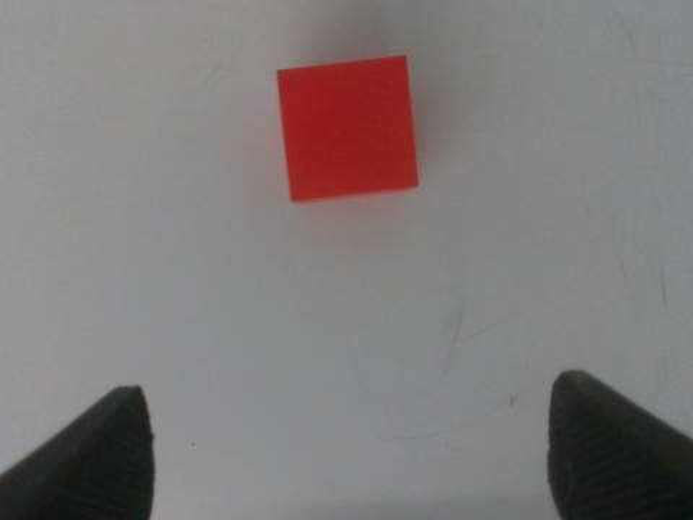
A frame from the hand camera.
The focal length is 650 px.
A gripper closing on the red cube seen at x=348, y=127 needs an opening of about 4.8 cm.
The red cube seen at x=348, y=127 is at a depth of 24.2 cm.
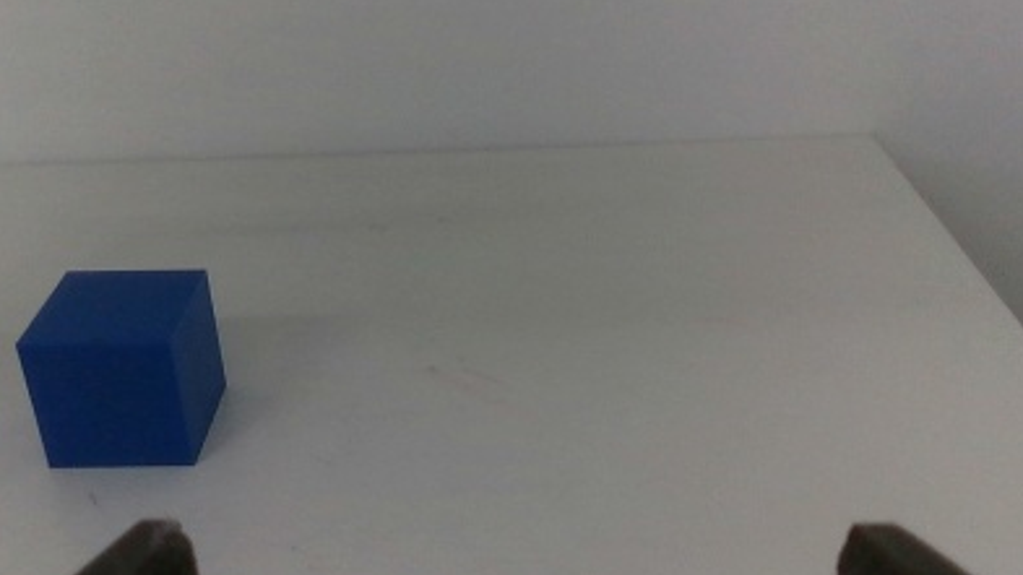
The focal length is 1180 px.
A gripper closing on the blue cube seen at x=123, y=370 needs an opening of about 7.0 cm.
The blue cube seen at x=123, y=370 is at a depth of 39.1 cm.
